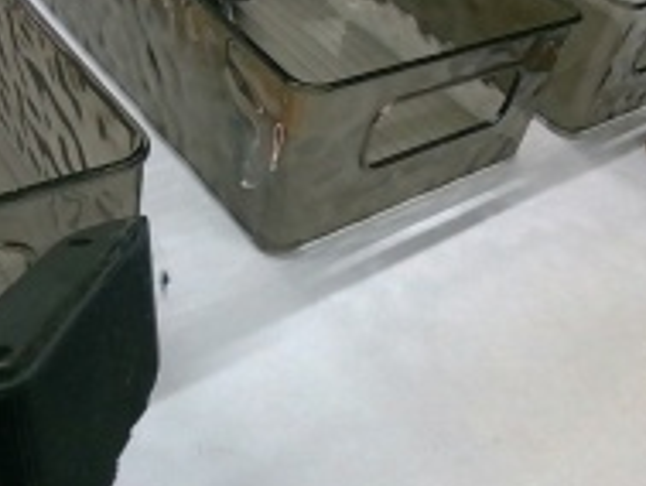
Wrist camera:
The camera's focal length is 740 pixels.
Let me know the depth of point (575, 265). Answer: 30.8 centimetres
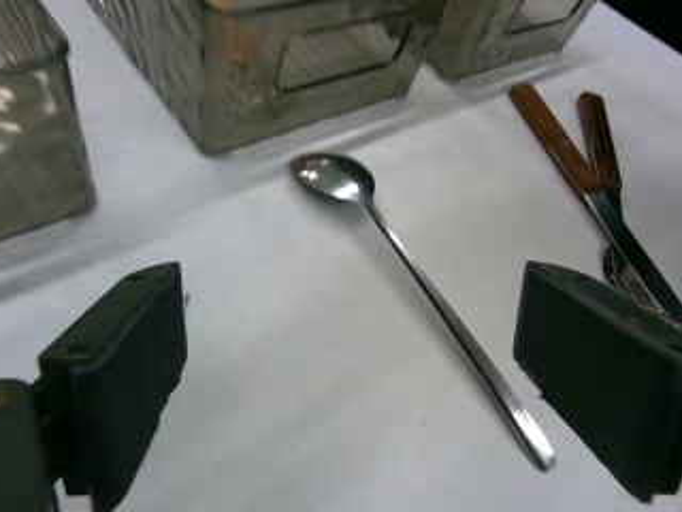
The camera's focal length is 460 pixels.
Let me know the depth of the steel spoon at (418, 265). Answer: 22.0 centimetres
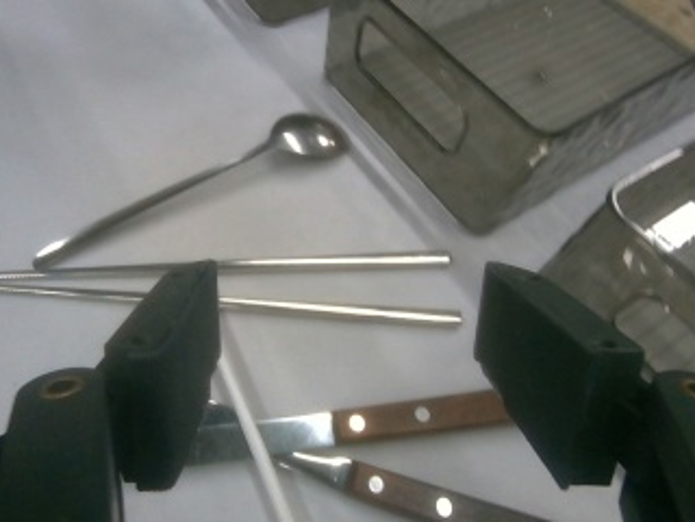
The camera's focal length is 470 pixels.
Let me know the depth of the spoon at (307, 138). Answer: 26.8 centimetres
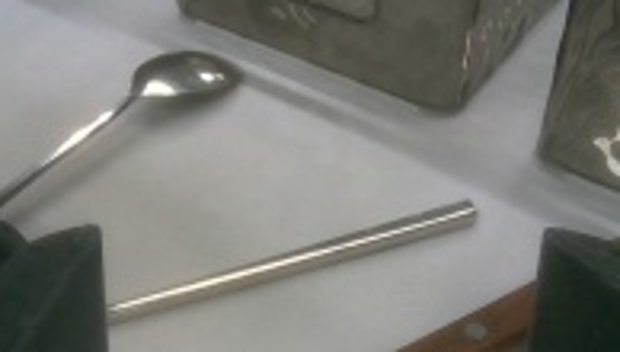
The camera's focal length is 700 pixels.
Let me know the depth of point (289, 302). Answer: 22.0 centimetres
